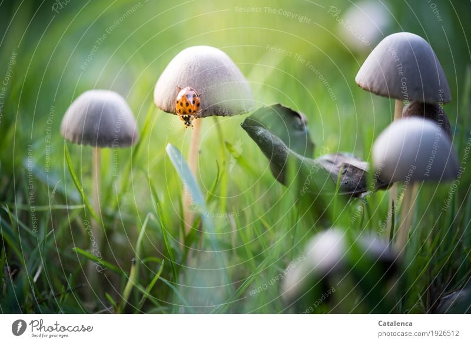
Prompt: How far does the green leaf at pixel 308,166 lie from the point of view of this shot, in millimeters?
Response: 147 mm

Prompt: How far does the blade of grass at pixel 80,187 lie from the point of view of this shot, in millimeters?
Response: 156 mm

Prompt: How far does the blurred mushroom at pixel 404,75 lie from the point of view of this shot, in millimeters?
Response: 134 mm

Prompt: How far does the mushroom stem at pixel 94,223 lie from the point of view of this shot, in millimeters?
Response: 167 mm

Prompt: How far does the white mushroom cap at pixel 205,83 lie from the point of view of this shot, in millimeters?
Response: 143 mm

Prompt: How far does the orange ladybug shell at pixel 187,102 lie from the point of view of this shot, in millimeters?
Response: 140 mm

